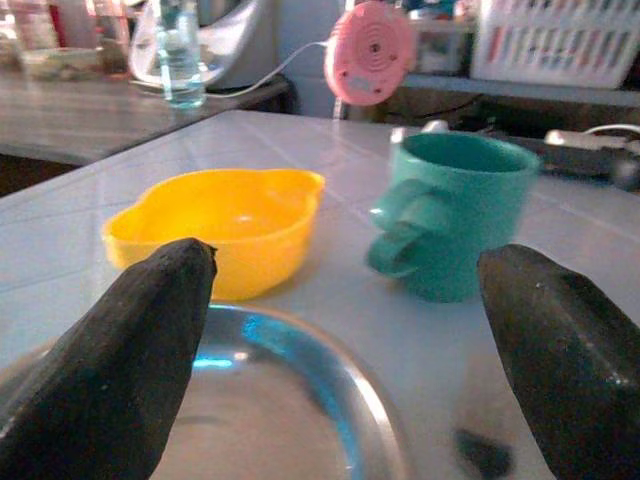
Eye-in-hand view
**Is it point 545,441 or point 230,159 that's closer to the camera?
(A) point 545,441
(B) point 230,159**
(A)

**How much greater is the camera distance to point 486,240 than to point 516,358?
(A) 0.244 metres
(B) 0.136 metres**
(B)

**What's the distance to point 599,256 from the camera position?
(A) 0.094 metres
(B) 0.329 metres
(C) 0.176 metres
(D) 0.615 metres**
(B)

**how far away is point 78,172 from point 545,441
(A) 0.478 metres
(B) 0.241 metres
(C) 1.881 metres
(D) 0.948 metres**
(A)

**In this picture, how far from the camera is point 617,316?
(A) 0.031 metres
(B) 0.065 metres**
(B)

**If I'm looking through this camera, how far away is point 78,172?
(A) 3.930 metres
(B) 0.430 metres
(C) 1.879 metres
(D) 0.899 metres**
(B)

